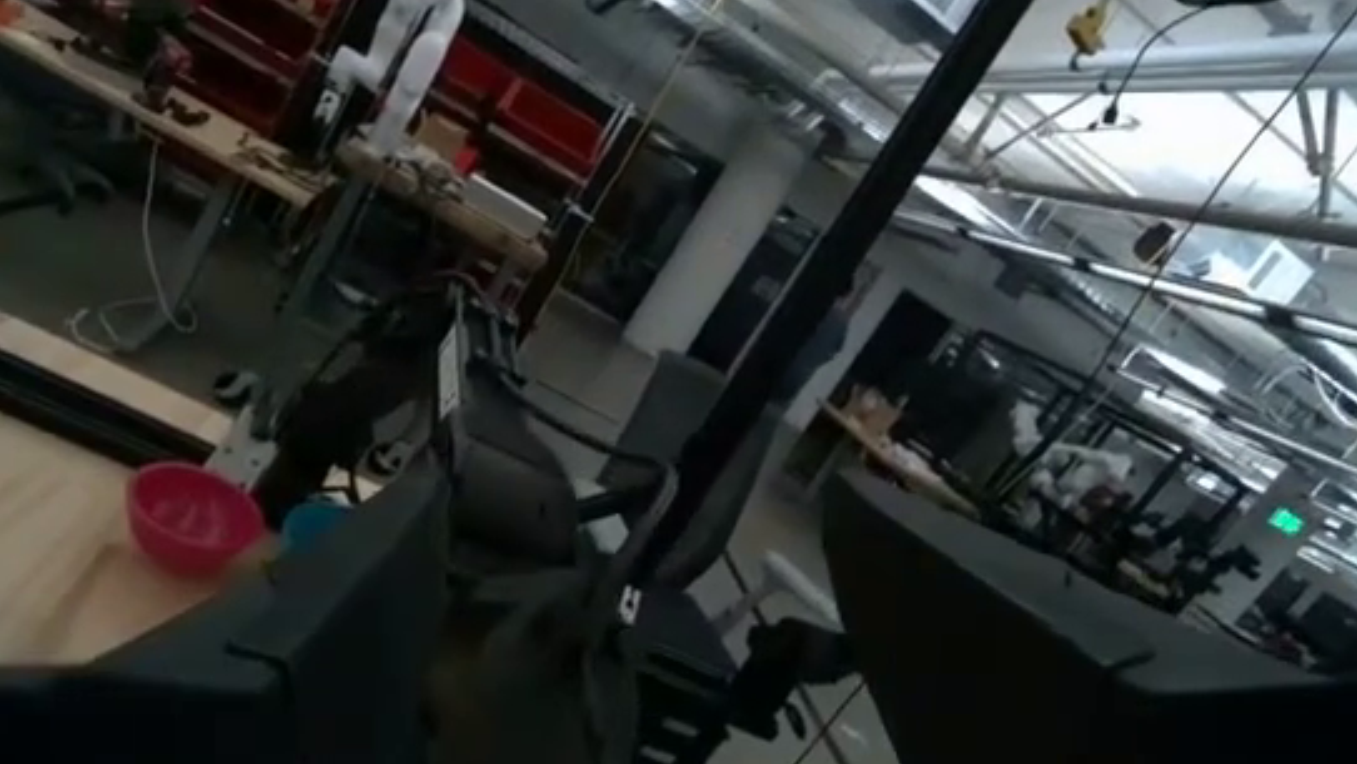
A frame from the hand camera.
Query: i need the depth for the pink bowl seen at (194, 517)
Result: about 0.717m
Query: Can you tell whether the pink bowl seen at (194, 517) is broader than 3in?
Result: yes
